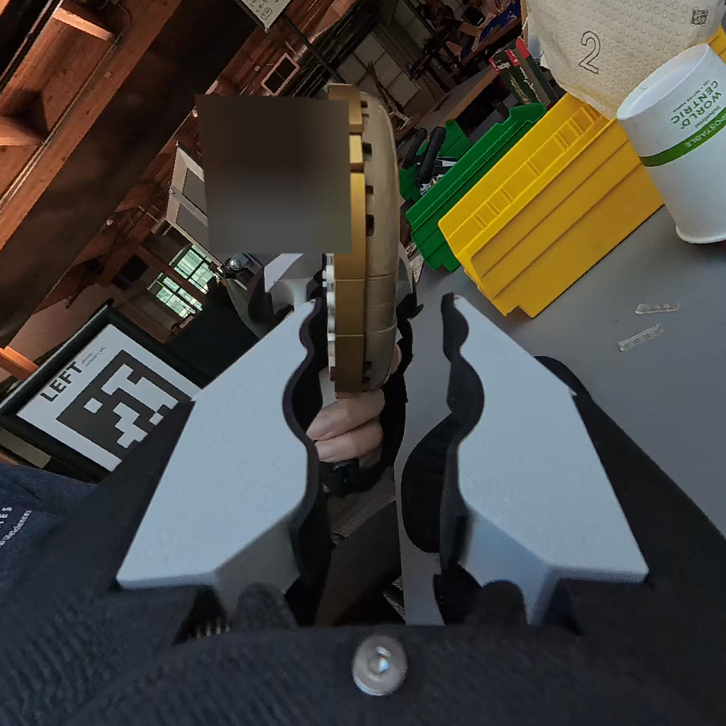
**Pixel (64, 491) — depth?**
406 millimetres.

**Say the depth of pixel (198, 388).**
910 millimetres.

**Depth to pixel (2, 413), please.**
737 millimetres.

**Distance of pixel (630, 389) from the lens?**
318 millimetres.

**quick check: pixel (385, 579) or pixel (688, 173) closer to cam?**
Pixel (688, 173).

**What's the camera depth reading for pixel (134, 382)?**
850 millimetres.

